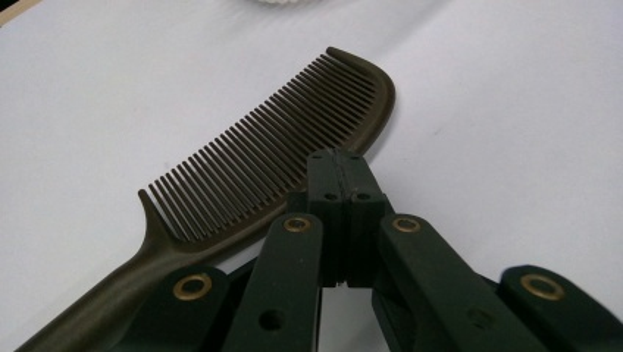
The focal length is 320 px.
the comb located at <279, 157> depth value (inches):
4.3
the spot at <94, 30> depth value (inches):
8.1
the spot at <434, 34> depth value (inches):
5.3
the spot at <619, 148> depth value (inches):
3.8
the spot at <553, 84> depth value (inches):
4.4
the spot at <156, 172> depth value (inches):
5.3
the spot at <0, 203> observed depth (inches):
5.9
